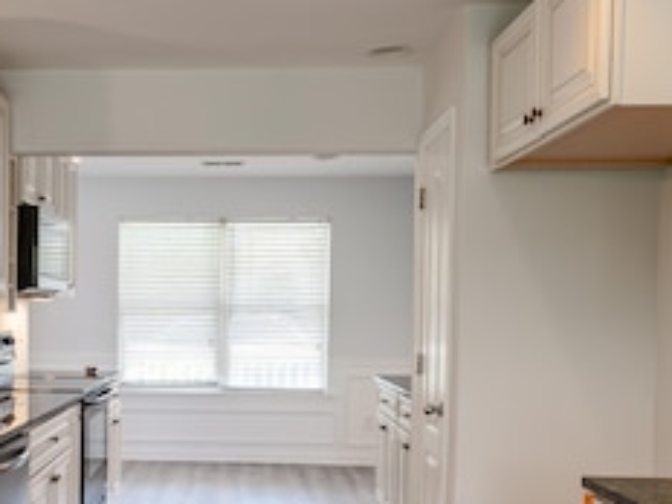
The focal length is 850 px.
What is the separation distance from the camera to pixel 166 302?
7.30 metres

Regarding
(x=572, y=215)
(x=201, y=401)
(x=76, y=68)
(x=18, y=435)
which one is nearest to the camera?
(x=18, y=435)

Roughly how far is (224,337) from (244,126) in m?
3.65

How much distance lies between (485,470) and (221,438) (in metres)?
4.40

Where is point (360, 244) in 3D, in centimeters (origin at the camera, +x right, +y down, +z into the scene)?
(16, -4, 750)

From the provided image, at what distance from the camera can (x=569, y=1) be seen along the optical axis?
8.51 feet

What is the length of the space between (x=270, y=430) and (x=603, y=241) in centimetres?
454

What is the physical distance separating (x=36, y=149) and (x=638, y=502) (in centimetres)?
307

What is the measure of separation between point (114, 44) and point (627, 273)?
2200mm

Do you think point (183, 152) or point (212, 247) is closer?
point (183, 152)

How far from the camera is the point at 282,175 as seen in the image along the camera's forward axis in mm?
7233

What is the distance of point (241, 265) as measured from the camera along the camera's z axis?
7421mm

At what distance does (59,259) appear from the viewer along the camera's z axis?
15.4ft

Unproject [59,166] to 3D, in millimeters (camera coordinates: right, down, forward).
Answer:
(-1687, -515, 5011)

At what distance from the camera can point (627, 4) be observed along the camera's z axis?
2.28 metres

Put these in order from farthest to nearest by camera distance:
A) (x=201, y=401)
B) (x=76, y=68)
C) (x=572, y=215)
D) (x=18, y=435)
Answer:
(x=201, y=401), (x=76, y=68), (x=572, y=215), (x=18, y=435)

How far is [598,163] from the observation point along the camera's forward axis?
3.21 metres

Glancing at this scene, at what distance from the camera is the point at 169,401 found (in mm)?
7213

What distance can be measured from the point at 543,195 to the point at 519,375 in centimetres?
66

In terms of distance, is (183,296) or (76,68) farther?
(183,296)

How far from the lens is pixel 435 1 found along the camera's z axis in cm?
325

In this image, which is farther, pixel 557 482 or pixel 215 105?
pixel 215 105

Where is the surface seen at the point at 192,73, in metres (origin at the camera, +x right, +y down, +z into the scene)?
(-0.68, -0.81, 3.96)
